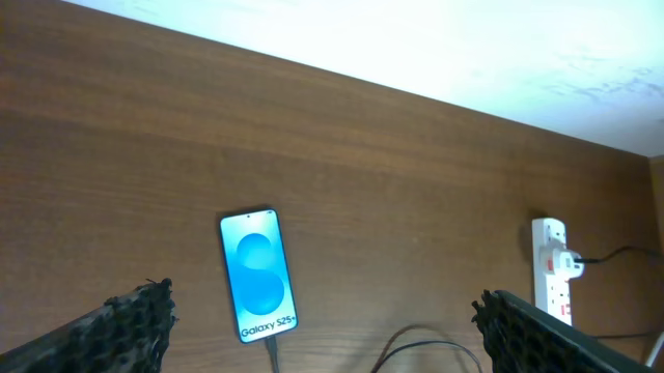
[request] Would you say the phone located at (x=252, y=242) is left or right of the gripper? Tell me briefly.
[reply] Going by the photo, left.
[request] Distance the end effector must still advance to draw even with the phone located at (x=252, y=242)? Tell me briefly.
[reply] Looks like 28.6 centimetres.
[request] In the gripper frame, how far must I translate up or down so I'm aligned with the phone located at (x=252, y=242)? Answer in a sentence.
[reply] The gripper should go 18.2 centimetres down.
